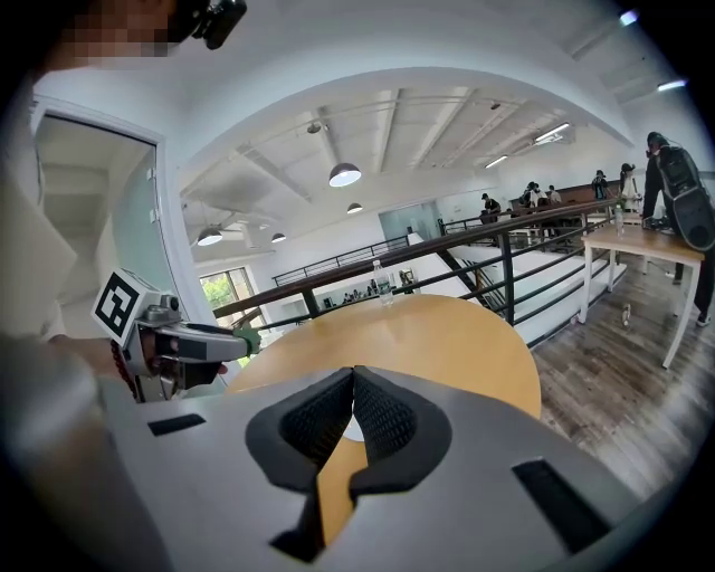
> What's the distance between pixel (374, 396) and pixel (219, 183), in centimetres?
469.5
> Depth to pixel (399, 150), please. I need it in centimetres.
444.2
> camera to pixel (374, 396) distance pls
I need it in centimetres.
7.9
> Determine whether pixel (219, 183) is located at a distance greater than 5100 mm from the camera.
no
